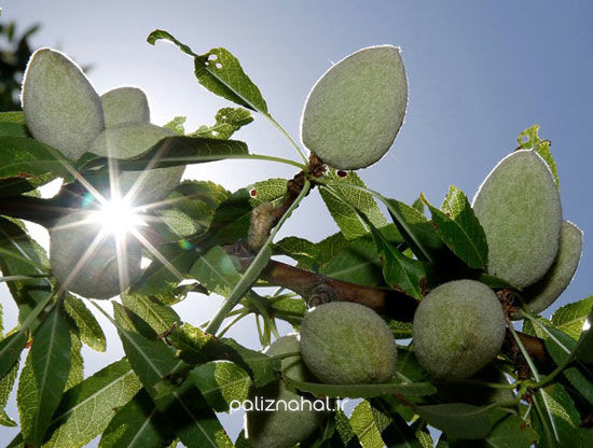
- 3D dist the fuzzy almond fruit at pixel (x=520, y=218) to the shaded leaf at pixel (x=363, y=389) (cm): 7
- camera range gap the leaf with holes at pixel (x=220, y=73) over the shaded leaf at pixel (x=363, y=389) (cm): 6
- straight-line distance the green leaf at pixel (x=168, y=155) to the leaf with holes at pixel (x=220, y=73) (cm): 5
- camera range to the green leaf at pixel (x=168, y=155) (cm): 26
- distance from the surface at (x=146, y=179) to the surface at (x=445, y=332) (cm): 9
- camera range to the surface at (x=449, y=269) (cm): 28
